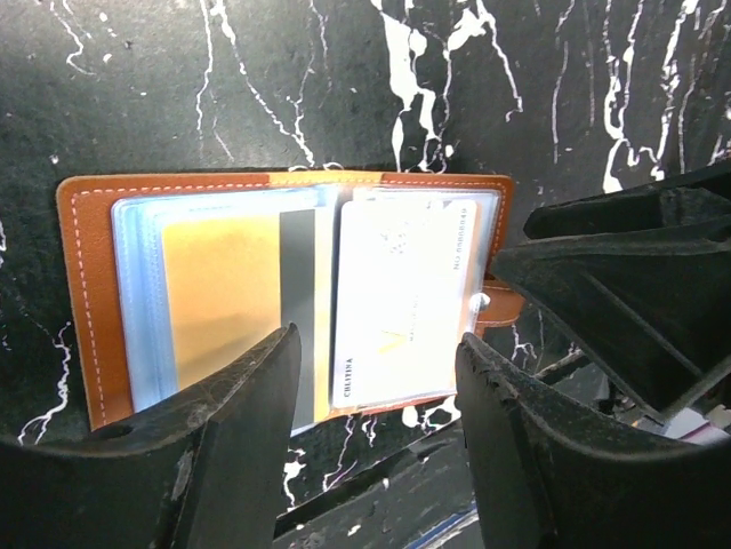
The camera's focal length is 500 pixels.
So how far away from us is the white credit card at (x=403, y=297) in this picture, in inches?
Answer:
Depth: 7.8 inches.
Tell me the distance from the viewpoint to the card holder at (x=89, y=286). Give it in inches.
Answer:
Approximately 5.6 inches.
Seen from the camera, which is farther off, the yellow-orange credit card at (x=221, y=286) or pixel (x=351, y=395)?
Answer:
Pixel (x=351, y=395) is further away.
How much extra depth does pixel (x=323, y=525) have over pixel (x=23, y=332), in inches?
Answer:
4.0 inches, approximately.
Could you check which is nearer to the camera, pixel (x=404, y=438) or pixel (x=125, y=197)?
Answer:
Pixel (x=125, y=197) sits closer.
